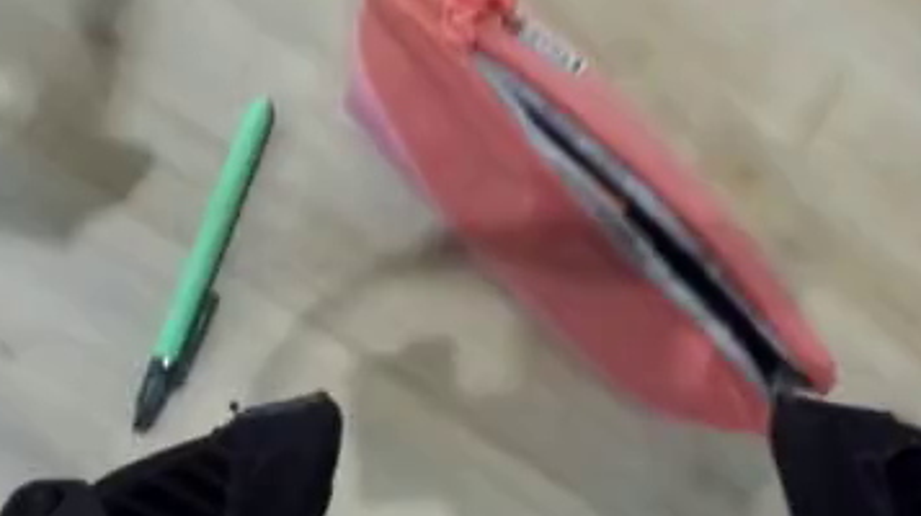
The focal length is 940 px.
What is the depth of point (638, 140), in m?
0.33
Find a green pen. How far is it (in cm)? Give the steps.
Position in the image: (187, 323)
Opposite edges: (149, 427), (267, 99)
Size in pixels = √((267 - 149)² + (427 - 99)²) = 349 px
Real size ≈ 14.1 cm
Depth = focal length · real size / size in pixels = 940 · 14.1 / 349 = 38.0 cm
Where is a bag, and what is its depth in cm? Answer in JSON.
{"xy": [599, 230], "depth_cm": 31.7}
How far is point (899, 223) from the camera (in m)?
0.43
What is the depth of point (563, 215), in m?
0.32
